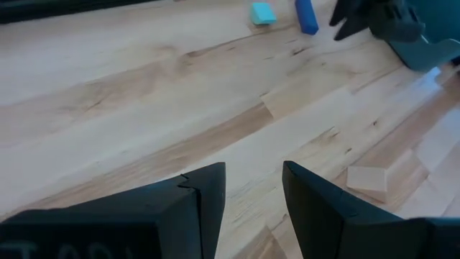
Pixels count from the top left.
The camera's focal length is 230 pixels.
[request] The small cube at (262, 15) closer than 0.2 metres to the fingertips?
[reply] No.
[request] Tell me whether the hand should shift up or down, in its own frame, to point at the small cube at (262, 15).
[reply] Up.
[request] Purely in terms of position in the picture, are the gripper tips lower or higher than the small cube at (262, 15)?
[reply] Lower.
